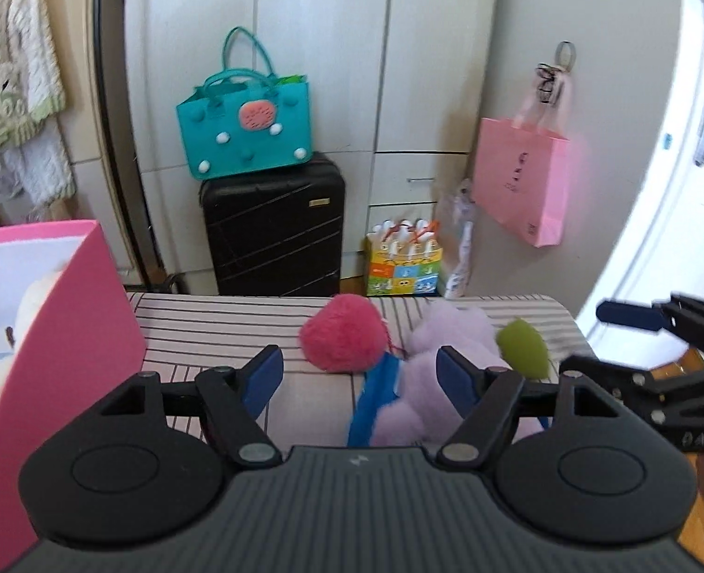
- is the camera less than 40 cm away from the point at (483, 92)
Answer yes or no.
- no
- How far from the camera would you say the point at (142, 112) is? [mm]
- 715 mm
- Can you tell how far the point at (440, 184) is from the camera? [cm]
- 112.2 cm
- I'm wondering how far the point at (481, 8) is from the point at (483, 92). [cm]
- 29.0 cm
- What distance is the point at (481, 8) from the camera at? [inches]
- 28.8 in
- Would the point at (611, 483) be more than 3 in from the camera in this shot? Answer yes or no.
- no
